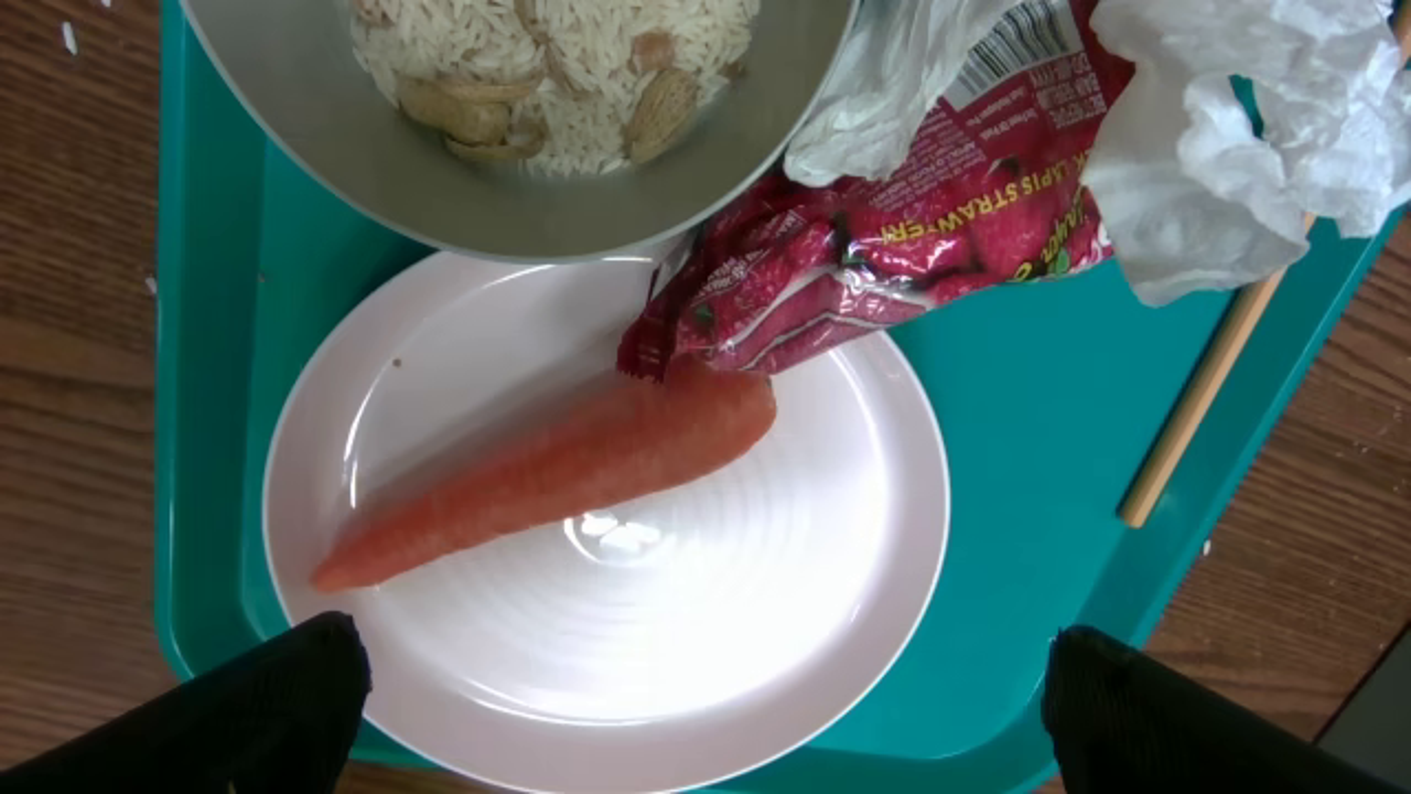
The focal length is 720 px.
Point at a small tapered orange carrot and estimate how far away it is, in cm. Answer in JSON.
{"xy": [552, 473], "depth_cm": 17.8}
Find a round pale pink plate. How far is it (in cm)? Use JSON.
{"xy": [662, 640], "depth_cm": 23.3}
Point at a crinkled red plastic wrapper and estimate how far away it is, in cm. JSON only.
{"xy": [882, 243], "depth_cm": 13.7}
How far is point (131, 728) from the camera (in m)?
0.062
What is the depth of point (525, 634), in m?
0.227
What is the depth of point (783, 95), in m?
0.143
